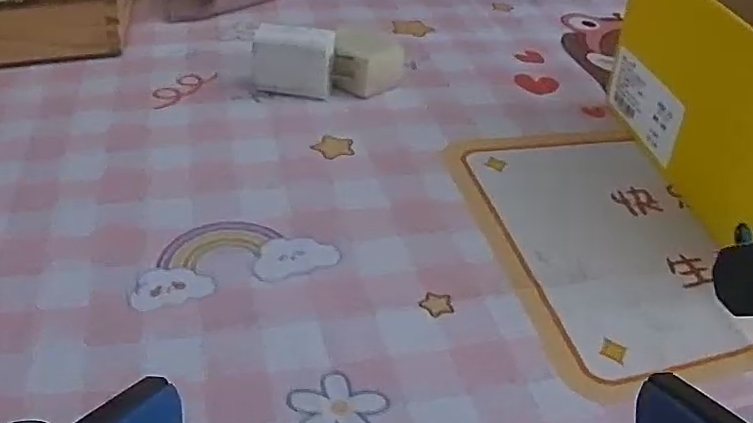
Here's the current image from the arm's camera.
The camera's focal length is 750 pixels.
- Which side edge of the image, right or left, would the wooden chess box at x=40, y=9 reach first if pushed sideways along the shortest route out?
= left
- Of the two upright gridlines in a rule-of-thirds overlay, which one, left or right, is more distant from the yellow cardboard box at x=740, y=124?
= left
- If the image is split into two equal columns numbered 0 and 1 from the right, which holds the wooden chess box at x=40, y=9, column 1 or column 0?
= column 1
